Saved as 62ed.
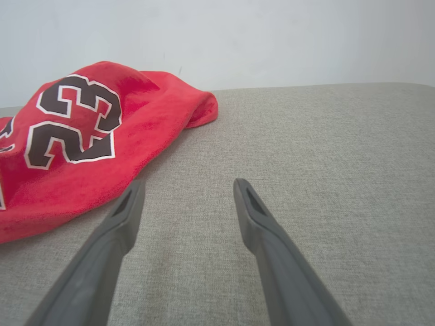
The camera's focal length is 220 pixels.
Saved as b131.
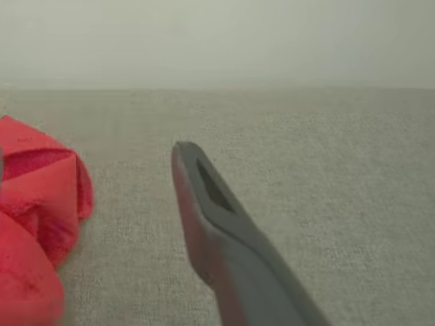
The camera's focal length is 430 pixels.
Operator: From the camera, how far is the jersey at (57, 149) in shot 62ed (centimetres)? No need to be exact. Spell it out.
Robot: seventeen centimetres
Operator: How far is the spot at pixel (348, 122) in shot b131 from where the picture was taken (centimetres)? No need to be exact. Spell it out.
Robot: thirty-one centimetres
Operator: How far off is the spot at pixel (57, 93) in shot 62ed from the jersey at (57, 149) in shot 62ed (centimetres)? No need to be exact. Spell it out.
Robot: five centimetres
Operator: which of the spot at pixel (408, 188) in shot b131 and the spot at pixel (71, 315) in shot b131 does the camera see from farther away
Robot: the spot at pixel (408, 188) in shot b131
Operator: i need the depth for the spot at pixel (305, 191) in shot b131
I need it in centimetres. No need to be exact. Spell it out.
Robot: twenty-five centimetres
